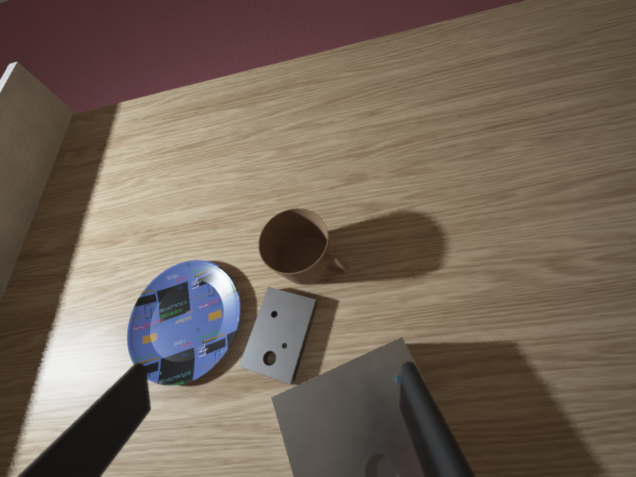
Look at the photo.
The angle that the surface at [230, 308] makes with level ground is 18°.
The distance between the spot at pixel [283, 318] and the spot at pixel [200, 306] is 14.0 cm.
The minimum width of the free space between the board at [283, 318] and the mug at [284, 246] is 1.5 cm.
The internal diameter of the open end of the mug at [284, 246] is 9.2 cm.
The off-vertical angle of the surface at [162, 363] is 74°.
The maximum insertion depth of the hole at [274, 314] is 1.6 cm.
